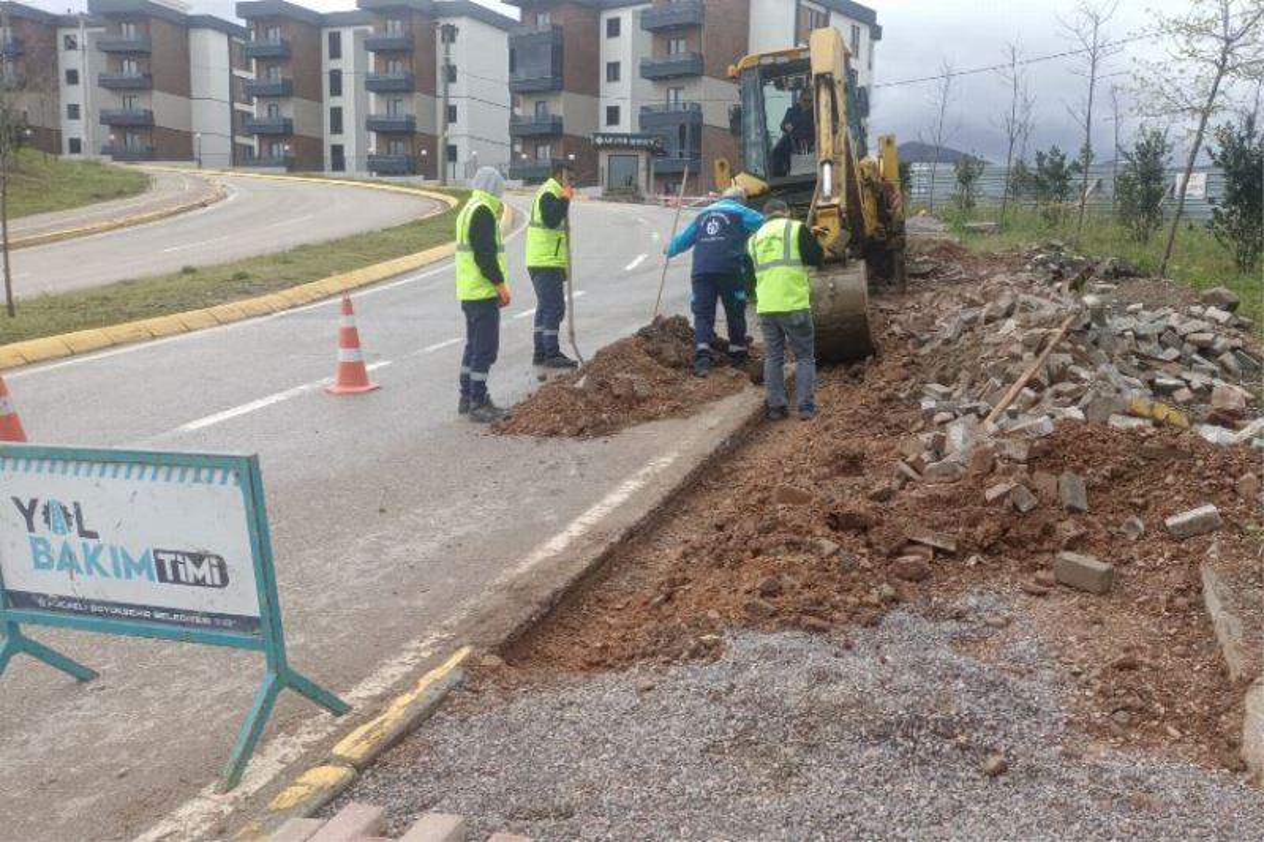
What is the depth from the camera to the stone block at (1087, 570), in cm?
469.9
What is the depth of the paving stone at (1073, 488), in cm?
542.4
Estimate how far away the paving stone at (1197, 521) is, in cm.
496.5
